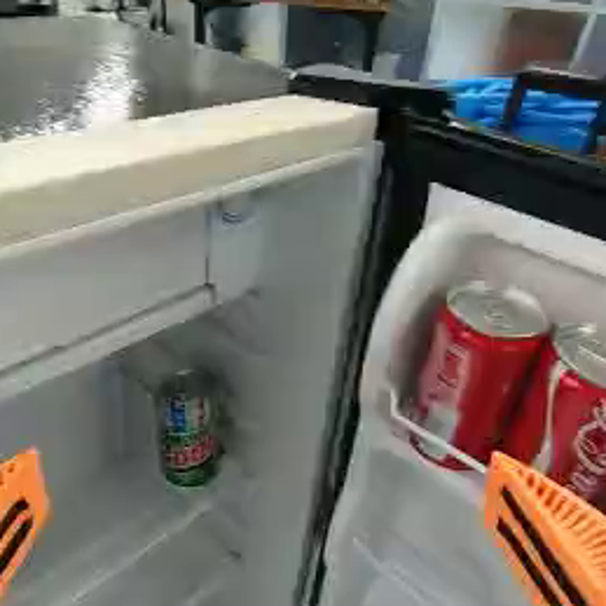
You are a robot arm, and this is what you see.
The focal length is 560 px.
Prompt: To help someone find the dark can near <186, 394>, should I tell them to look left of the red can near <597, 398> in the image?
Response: yes

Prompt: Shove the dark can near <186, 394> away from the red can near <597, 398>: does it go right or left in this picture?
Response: left

